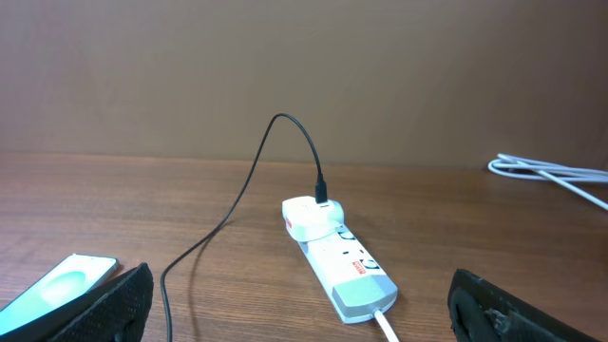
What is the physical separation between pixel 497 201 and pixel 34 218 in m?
0.73

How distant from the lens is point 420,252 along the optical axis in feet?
1.28

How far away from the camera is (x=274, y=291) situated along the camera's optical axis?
1.091ft

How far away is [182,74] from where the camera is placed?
1.977 feet

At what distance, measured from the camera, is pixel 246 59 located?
578 mm

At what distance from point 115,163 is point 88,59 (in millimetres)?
213

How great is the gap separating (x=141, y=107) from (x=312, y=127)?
36.0cm

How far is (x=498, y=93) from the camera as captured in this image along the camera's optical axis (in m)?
0.56

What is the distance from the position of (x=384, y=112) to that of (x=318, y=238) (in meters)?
0.33

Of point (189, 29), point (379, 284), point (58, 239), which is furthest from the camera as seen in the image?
point (189, 29)

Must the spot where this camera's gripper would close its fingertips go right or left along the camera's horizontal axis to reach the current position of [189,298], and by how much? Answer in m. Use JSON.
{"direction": "left", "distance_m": 0.117}

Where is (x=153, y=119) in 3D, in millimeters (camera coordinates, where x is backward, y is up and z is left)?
(-648, 107, 312)

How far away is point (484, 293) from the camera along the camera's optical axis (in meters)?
0.08

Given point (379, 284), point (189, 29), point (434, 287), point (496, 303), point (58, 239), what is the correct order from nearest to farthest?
point (496, 303), point (379, 284), point (434, 287), point (58, 239), point (189, 29)

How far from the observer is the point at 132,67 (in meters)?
0.61

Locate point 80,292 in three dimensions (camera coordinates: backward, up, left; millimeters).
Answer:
(-321, -129, 232)

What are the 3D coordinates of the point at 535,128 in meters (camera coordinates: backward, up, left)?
(-0.580, 0.078, -0.445)

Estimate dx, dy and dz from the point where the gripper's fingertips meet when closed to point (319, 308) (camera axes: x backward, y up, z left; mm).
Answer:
(-218, -106, -19)

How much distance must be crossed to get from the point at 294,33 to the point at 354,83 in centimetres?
14.2

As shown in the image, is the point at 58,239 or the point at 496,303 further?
the point at 58,239

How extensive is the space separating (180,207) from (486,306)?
47.6cm

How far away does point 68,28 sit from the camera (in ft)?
1.92

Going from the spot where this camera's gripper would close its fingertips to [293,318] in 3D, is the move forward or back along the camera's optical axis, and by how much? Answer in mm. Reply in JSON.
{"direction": "forward", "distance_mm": 206}

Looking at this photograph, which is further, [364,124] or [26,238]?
[364,124]

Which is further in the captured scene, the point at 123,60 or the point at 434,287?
the point at 123,60

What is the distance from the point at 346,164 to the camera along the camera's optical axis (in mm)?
641

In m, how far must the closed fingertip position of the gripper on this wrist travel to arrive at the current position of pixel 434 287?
0.30
